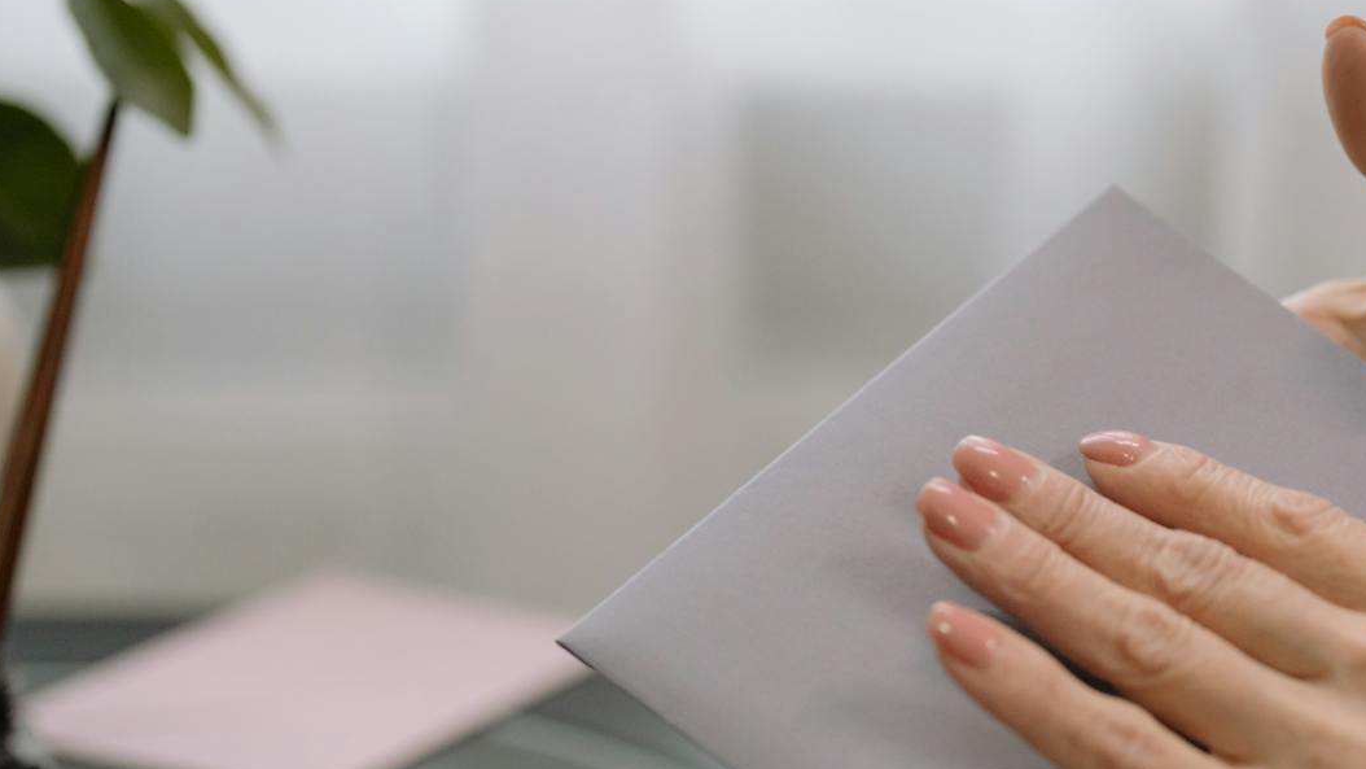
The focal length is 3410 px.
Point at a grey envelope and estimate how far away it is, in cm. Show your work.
Pixel: (867, 577)
Endpoints: (710, 750), (1300, 324)
Span in the image = sqrt((1300 - 710)^2 + (750 - 324)^2) = 728 px
Real span ≈ 14.9 cm
Distance from the camera = focal length * real span / span in the image = 3410 * 14.9 / 728 = 69.8 cm
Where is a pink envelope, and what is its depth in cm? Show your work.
Pixel: (307, 687)
Endpoints: (34, 728), (572, 658)
Span in the image = sqrt((572 - 34)^2 + (728 - 658)^2) = 543 px
Real span ≈ 16.1 cm
Distance from the camera = focal length * real span / span in the image = 3410 * 16.1 / 543 = 101.1 cm
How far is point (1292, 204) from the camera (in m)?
1.19
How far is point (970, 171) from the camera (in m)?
1.23
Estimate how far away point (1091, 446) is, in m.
0.71
